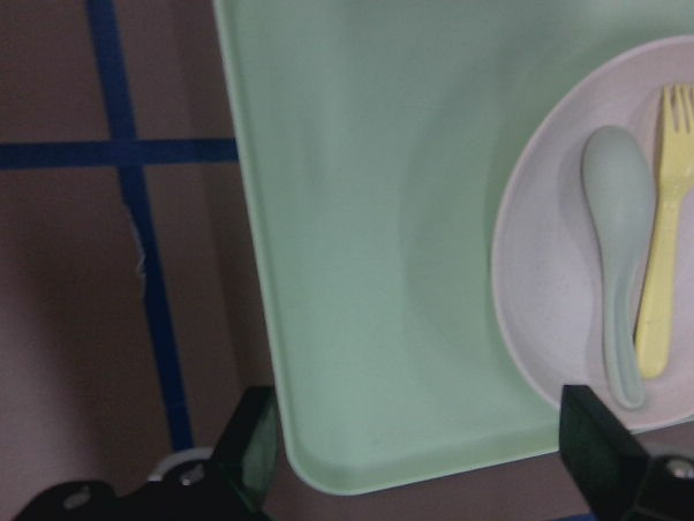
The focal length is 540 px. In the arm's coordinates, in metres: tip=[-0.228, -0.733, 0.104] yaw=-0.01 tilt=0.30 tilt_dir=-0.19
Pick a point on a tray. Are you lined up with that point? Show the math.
Tray: pixel (369, 231)
Spot straight below the gripper: (342, 302)
Error right in the picture ≈ 0.015 m
Error up in the picture ≈ 0.033 m
Picture right, in the arm's axes = (cos(yaw), sin(yaw)) = (cos(-0.01), sin(-0.01)) = (1.000, -0.010)
Picture up, in the arm's axes = (-sin(yaw), cos(yaw)) = (0.010, 1.000)
Move = error right × picture right + error up × picture up = 0.015 × (1.000, -0.010) + 0.033 × (0.010, 1.000) = (0.015, 0.033) m
New position = tip + move = (-0.228, -0.733) + (0.015, 0.033) = (-0.213, -0.700) m
Distance to move = √(0.015² + 0.033²) = 0.036 m
Lined up (within 0.02 m)? 0.036 ≥ 0.02, so no
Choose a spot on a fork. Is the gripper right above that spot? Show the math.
Fork: pixel (670, 231)
Spot straight below the gripper: (342, 302)
Error right in the picture ≈ 0.175 m
Error up in the picture ≈ 0.026 m
Picture right, in the arm's axes = (cos(yaw), sin(yaw)) = (cos(-0.01), sin(-0.01)) = (1.000, -0.010)
Picture up, in the arm's axes = (-sin(yaw), cos(yaw)) = (0.010, 1.000)
Move = error right × picture right + error up × picture up = 0.175 × (1.000, -0.010) + 0.026 × (0.010, 1.000) = (0.175, 0.024) m
New position = tip + move = (-0.228, -0.733) + (0.175, 0.024) = (-0.053, -0.709) m
Distance to move = √(0.175² + 0.024²) = 0.177 m
Lined up (within 0.02 m)? 0.177 ≥ 0.02, so no
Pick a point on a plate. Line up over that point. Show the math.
Plate: pixel (541, 300)
Spot straight below the gripper: (342, 302)
Error right in the picture ≈ 0.104 m
Error up in the picture ≈ -0.007 m
Picture right, in the arm's axes = (cos(yaw), sin(yaw)) = (cos(-0.01), sin(-0.01)) = (1.000, -0.010)
Picture up, in the arm's axes = (-sin(yaw), cos(yaw)) = (0.010, 1.000)
Move = error right × picture right + error up × picture up = 0.104 × (1.000, -0.010) + (-0.007) × (0.010, 1.000) = (0.104, -0.008) m
New position = tip + move = (-0.228, -0.733) + (0.104, -0.008) = (-0.124, -0.741) m
Distance to move = √(0.104² + (-0.008)²) = 0.104 m
Lined up before moving (within 0.02 m)? 0.104 ≥ 0.02, so no
